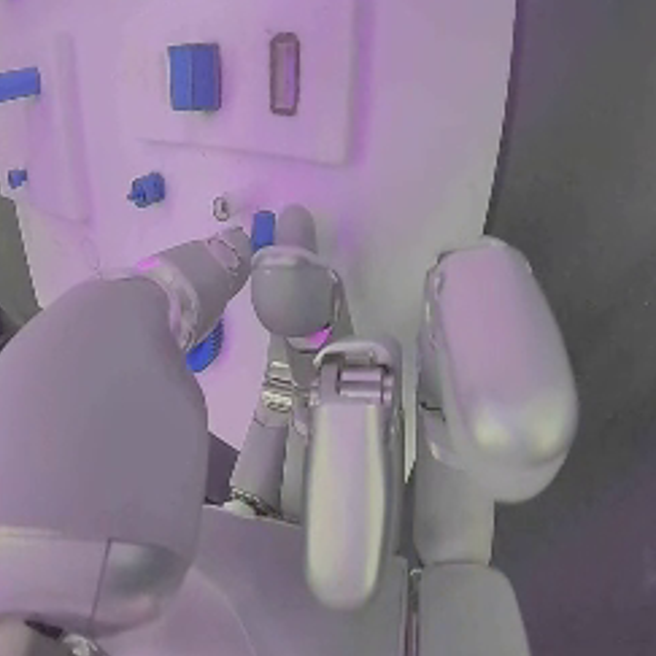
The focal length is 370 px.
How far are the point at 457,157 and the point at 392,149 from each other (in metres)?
0.023

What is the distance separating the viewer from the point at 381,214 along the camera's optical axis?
0.140 meters

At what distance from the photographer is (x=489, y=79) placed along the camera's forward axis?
0.355 feet

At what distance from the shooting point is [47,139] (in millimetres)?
186

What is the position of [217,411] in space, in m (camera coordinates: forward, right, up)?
(0.221, -0.068, -0.043)

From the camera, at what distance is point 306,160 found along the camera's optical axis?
141mm

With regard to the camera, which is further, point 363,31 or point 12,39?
point 12,39

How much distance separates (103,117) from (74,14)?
0.058 metres

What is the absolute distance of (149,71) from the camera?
14.4cm

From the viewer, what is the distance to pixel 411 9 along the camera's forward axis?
10.6cm

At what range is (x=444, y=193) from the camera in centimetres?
12.8

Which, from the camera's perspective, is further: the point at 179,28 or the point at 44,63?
the point at 44,63

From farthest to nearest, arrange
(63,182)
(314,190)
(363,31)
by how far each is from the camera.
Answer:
(63,182) → (314,190) → (363,31)

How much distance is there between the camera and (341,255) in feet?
0.500

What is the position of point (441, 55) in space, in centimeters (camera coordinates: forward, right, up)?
(11.0, 4.2, 7.1)

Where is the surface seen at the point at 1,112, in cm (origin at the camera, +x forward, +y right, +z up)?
(19.6, -26.2, 14.8)

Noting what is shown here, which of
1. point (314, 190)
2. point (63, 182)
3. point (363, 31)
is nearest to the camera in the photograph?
point (363, 31)

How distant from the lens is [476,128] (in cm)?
11.6

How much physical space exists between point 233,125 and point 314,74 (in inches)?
1.57

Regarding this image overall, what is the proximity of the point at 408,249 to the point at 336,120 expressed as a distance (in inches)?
1.87

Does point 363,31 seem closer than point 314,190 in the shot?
Yes

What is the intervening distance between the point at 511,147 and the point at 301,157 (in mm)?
78

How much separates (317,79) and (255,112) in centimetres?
2.9
